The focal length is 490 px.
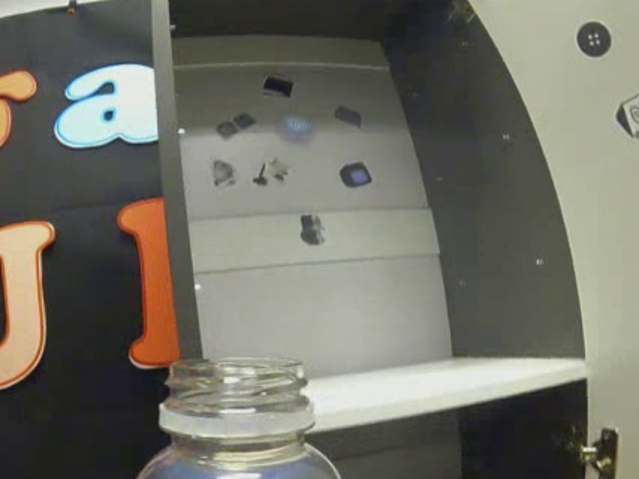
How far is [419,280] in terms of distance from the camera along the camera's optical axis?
0.659 m

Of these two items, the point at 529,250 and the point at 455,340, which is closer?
the point at 529,250

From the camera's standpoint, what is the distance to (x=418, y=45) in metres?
0.683

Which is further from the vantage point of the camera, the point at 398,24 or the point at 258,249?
the point at 398,24

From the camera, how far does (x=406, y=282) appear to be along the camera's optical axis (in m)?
0.653

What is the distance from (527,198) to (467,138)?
0.146 m

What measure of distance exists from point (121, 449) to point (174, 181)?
0.569 m

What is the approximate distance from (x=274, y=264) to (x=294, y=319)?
84 mm

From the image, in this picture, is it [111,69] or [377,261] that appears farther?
[111,69]

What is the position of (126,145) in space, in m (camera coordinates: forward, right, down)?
(0.832, -0.347, -0.213)

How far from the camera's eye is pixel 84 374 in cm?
66.3

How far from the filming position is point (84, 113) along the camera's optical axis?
2.784ft

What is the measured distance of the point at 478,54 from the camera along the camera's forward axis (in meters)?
0.540

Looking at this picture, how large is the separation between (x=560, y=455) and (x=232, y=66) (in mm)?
745

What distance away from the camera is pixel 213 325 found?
57.2 centimetres

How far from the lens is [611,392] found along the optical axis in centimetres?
34.7

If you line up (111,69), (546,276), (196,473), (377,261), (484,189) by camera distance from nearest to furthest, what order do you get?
(196,473), (546,276), (484,189), (377,261), (111,69)

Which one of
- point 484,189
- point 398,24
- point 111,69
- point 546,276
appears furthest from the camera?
point 111,69

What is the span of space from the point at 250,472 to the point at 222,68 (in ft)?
2.428

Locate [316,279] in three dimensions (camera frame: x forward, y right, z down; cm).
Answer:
(62.0, -0.4, 5.8)

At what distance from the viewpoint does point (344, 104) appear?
0.743 m

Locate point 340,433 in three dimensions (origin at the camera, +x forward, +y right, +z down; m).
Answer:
(0.554, 0.033, 0.272)

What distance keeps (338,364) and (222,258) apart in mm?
215
